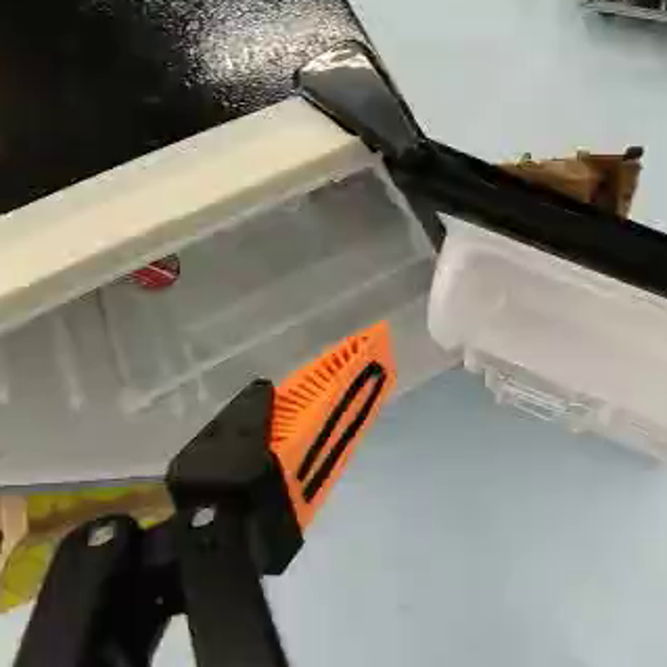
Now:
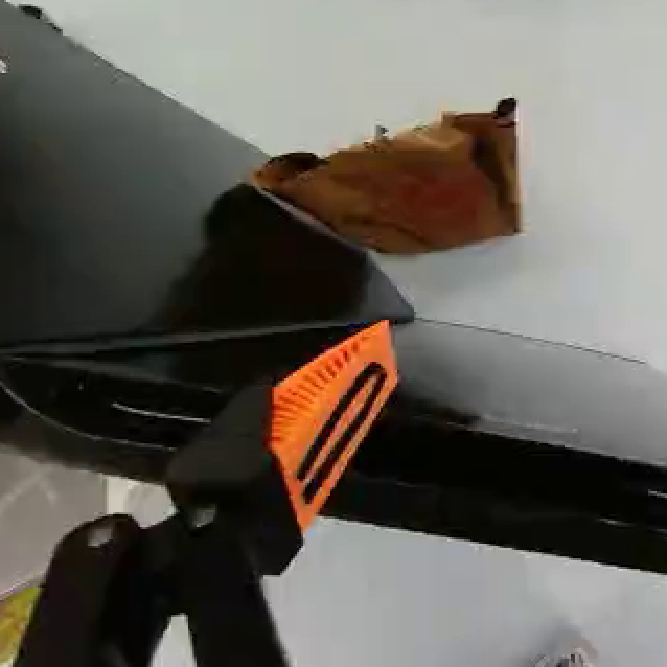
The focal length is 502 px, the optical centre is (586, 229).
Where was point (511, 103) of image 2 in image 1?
[638, 150]
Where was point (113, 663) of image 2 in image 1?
on the gripper
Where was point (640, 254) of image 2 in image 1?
out of view
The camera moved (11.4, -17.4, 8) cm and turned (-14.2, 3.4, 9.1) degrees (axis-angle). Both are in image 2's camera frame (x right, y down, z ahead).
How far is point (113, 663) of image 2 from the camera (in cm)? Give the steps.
Same point in image 1: it moves with the camera, so can't triangulate
Depth ≈ 8.6 cm
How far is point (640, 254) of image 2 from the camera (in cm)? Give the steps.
Same point in image 1: out of view, so can't triangulate
Depth ≈ 106.1 cm
